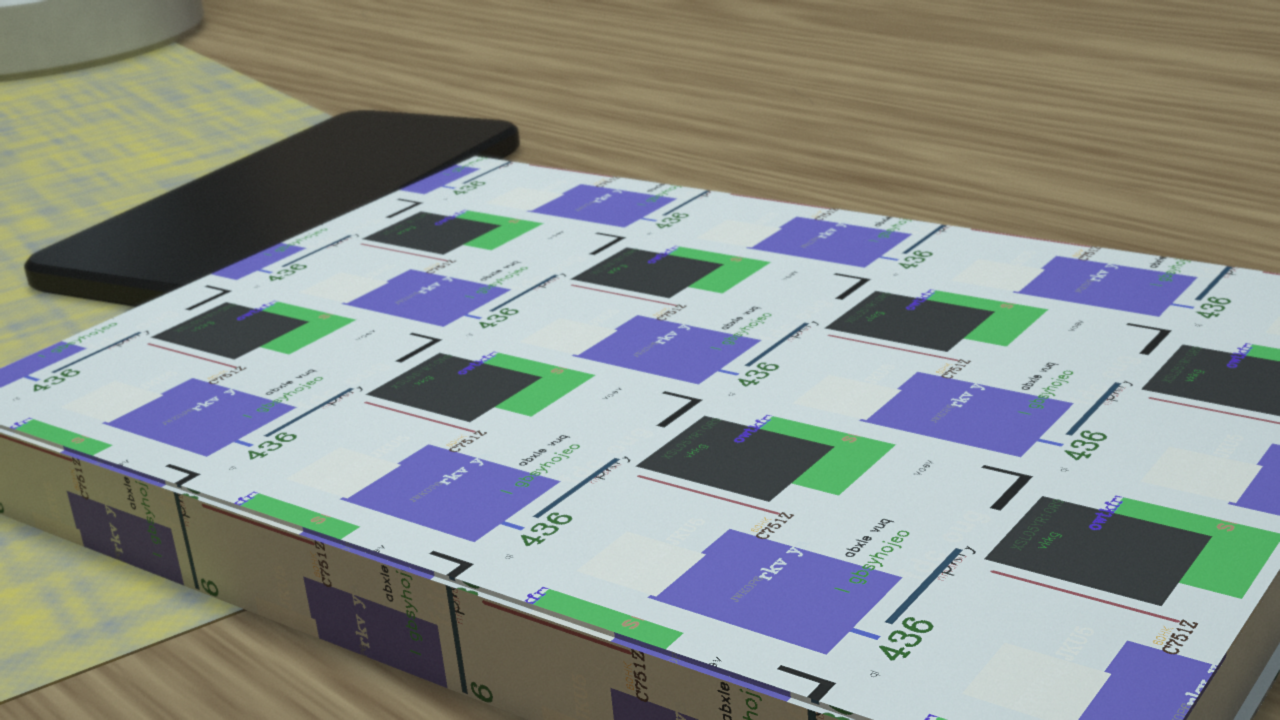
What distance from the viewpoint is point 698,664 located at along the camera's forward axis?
0.23 meters

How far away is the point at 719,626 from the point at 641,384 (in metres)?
0.08

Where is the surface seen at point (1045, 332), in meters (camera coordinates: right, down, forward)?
(0.078, -0.005, 0.318)

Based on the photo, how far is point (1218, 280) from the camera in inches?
13.16

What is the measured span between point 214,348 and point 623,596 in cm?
13.8

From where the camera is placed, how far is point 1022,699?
21.5 centimetres

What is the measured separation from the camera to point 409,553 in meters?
0.26

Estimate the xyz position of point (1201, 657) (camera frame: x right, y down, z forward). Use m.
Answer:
(0.075, 0.040, 0.220)

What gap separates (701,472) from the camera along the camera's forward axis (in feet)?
0.92

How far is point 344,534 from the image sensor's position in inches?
10.62

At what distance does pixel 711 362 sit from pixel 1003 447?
0.06 metres

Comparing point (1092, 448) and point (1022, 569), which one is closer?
point (1022, 569)

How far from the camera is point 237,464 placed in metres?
0.30

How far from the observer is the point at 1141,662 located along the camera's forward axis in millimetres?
220

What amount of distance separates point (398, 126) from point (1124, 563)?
1.143 ft

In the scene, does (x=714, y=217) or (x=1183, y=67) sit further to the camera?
(x=1183, y=67)

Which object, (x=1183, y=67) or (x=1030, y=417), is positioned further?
(x=1183, y=67)
